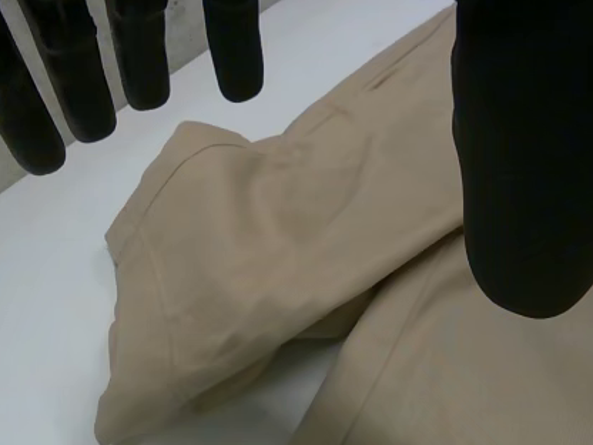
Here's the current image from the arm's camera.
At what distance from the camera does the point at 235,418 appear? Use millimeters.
266 mm
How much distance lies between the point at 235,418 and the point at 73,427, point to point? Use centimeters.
10.4 cm
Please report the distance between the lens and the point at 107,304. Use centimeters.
38.2 cm
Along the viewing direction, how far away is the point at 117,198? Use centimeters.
51.5 cm
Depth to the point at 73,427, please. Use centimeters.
29.9 cm
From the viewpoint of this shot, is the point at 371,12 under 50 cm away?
no
